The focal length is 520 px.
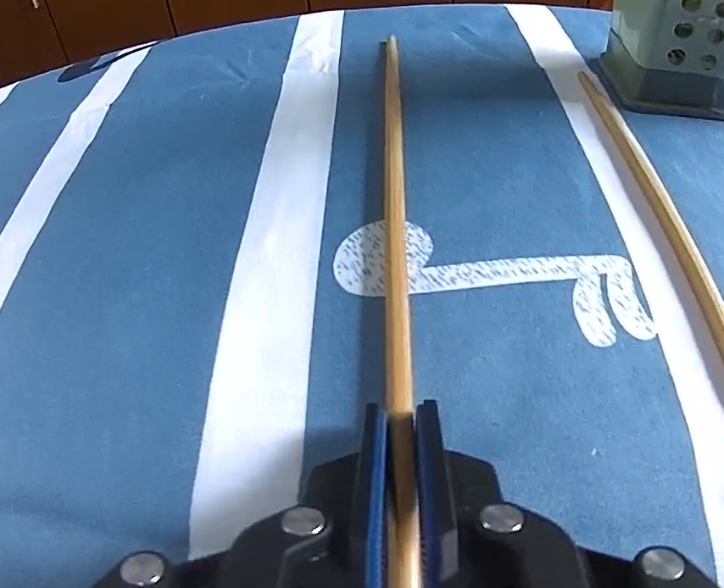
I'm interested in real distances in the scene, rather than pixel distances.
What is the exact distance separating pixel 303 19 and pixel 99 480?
0.285 metres

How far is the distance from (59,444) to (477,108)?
8.20 inches

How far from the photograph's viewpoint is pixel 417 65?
0.245 metres

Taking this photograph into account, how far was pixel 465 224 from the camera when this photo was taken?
17.2 cm

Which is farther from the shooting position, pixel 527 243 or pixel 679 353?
pixel 527 243

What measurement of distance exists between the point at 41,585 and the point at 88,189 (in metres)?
0.168

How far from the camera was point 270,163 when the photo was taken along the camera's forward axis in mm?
205

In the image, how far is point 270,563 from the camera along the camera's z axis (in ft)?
0.206

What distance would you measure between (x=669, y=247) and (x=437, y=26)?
193 mm

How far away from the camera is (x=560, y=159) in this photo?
0.190m

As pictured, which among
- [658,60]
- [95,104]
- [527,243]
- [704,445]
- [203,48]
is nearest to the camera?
[704,445]

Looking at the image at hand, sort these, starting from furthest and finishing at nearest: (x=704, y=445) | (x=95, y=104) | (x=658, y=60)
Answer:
(x=95, y=104) > (x=658, y=60) > (x=704, y=445)

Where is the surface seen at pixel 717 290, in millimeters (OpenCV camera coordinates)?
(115, -1, 140)

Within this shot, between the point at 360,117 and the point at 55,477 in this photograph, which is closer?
the point at 55,477

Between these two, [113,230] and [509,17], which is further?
[509,17]

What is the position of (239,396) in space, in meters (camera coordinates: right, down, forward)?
(-0.034, 0.028, 0.140)

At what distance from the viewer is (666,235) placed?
0.528ft

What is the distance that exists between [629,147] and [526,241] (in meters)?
0.072

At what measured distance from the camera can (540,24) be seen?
0.270 metres

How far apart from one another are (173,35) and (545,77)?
133.4 cm

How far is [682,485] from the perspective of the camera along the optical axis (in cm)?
10.8

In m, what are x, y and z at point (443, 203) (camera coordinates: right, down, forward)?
(0.028, -0.032, 0.180)

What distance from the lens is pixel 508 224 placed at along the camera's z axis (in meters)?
0.171
